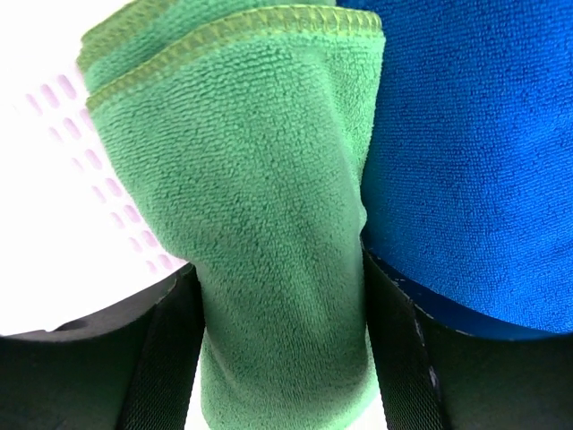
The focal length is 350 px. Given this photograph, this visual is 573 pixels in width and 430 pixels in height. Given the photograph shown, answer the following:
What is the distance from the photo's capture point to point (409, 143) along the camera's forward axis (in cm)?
11.4

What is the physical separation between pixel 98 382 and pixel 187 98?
65mm

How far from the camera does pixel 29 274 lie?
197 mm

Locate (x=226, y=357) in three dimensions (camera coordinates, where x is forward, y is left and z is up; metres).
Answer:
(0.122, 0.022, -0.051)

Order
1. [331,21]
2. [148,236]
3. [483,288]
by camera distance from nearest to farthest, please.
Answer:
1. [331,21]
2. [483,288]
3. [148,236]

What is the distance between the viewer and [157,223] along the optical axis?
0.10 meters

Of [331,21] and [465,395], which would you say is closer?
[465,395]

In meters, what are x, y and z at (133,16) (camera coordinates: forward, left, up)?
(0.089, 0.040, 0.049)

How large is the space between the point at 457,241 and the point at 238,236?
0.07 metres

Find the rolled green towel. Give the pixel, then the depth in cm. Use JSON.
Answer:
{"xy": [242, 161], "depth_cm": 9.6}

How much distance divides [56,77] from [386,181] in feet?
0.48

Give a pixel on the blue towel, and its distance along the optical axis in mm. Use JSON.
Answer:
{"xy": [474, 143], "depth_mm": 105}

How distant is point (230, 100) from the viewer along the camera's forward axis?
0.09m

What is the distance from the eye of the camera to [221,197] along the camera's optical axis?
0.323 ft

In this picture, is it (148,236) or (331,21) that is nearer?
(331,21)

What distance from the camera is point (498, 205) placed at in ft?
0.36

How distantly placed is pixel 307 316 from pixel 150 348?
0.158ft

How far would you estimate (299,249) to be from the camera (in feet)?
0.35

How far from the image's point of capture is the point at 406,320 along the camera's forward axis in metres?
0.10
